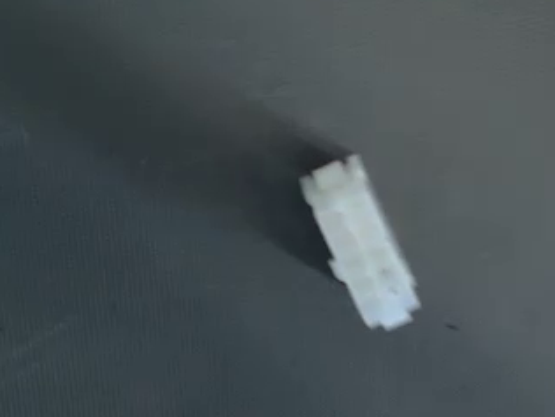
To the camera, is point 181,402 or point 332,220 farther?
point 181,402

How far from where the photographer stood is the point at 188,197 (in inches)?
7.94

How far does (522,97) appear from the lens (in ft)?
0.66

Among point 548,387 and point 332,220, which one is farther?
point 548,387

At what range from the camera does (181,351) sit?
209 millimetres

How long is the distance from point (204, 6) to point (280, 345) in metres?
0.07

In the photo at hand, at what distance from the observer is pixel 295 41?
0.20m

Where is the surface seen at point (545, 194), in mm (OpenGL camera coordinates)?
(52, 3, -205)

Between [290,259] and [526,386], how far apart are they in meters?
0.06

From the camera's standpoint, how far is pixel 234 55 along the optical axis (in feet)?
0.64

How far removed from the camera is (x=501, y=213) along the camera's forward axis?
0.674ft

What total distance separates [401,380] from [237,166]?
55 mm

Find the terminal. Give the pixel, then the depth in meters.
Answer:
(362, 243), 0.183 meters

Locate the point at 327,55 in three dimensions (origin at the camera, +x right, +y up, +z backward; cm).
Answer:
(0.9, 2.8, -19.6)

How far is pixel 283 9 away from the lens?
19.4 cm

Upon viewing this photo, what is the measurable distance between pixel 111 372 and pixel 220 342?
0.072 feet

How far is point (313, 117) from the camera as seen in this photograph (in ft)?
0.65
